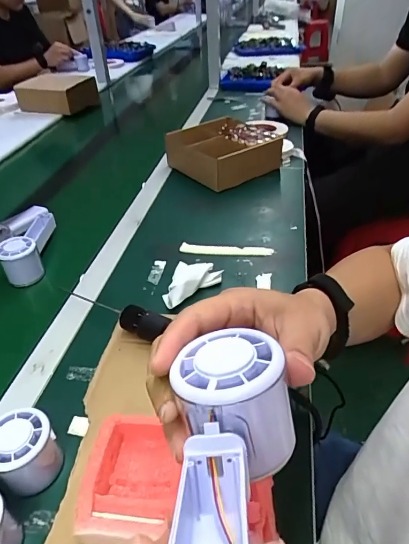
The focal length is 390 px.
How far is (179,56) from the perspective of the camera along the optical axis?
2104 mm

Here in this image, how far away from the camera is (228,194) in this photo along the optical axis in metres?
0.808

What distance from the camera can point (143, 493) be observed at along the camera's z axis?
335mm

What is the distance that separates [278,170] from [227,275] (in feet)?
1.257

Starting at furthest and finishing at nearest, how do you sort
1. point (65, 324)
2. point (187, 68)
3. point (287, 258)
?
1. point (187, 68)
2. point (287, 258)
3. point (65, 324)

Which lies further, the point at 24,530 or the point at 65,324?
the point at 65,324

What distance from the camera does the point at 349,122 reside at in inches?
41.04

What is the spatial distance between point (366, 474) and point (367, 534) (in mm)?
51

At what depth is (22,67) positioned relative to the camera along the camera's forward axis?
1.621 metres

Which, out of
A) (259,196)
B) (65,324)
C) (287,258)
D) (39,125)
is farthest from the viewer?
(39,125)

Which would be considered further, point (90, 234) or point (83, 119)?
point (83, 119)

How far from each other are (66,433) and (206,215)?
1.471 ft

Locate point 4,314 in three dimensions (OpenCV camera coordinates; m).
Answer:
(-0.277, 0.059, 0.545)

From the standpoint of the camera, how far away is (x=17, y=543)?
329 millimetres

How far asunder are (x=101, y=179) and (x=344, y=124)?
652mm

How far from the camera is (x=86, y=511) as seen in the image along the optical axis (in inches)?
11.72

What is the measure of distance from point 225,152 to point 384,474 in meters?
0.617

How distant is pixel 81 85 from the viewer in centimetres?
123.2

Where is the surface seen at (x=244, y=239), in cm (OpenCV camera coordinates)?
(6.8, -5.6, 66.3)

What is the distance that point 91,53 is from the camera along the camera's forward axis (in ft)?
5.780

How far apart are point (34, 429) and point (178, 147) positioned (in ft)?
2.135

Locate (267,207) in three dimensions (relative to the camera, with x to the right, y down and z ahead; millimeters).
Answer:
(120, -123, 752)

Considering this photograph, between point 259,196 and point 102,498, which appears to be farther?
point 259,196
